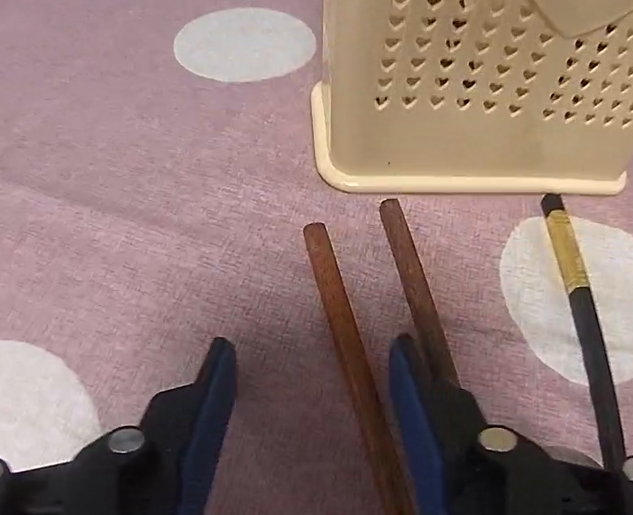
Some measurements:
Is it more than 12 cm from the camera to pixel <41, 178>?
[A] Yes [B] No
[A] Yes
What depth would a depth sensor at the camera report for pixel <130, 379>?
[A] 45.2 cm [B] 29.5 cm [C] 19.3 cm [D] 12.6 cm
[D] 12.6 cm
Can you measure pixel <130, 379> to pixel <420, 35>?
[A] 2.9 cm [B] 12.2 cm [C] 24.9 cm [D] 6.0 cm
[B] 12.2 cm
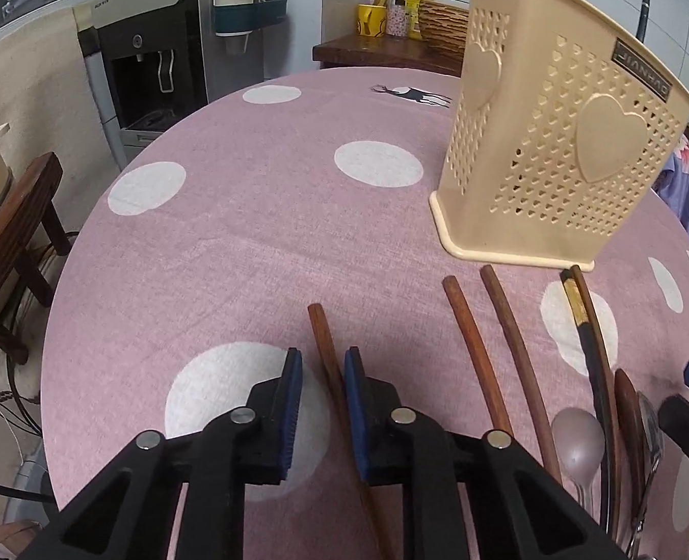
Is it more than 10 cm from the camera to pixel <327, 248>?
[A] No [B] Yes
[B] Yes
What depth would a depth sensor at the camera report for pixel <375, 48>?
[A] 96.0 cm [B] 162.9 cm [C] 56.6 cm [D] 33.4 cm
[C] 56.6 cm
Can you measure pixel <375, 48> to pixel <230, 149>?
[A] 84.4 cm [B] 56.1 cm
[B] 56.1 cm
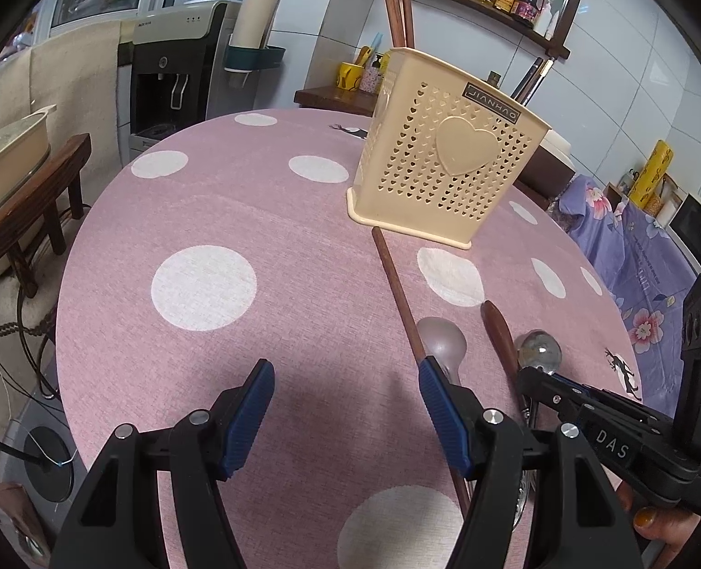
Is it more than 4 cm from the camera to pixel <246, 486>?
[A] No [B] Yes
[B] Yes
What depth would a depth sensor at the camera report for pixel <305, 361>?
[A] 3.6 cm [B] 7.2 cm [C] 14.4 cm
[C] 14.4 cm
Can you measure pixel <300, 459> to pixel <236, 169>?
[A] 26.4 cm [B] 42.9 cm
[A] 26.4 cm
